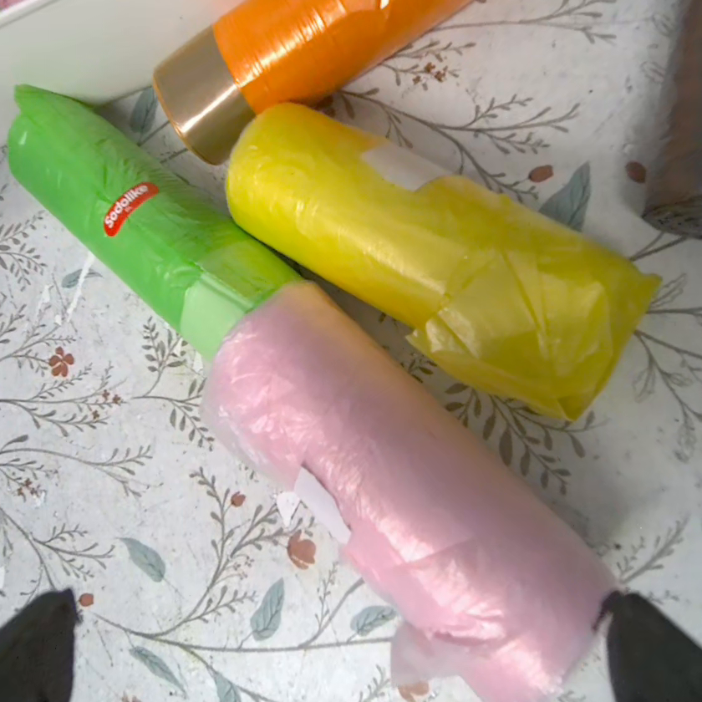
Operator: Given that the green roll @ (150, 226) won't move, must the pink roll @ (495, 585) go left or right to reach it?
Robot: Left
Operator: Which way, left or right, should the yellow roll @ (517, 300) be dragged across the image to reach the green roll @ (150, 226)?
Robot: Left
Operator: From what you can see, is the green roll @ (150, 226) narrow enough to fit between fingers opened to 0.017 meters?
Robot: No
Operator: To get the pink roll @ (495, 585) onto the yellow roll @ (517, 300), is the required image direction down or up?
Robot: Up
